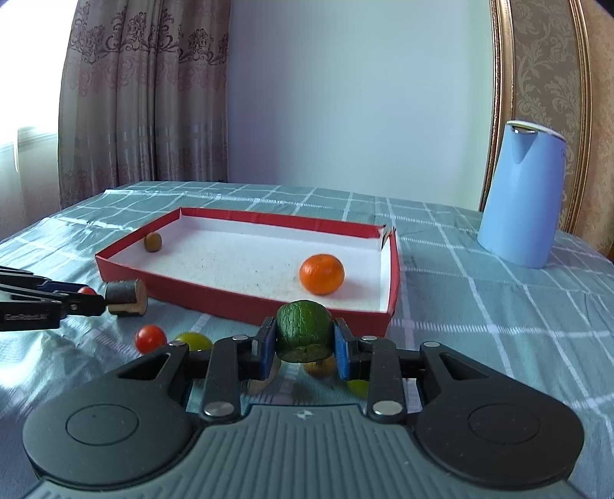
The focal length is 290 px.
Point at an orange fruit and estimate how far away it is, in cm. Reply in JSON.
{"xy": [321, 274], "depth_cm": 27.7}
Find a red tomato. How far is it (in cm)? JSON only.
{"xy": [150, 336], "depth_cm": 19.1}
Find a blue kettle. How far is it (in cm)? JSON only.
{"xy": [519, 224], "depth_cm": 36.4}
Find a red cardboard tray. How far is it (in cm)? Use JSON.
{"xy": [229, 264], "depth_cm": 33.5}
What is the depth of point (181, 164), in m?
1.218
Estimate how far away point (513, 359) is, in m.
0.195
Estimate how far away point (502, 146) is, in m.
0.385
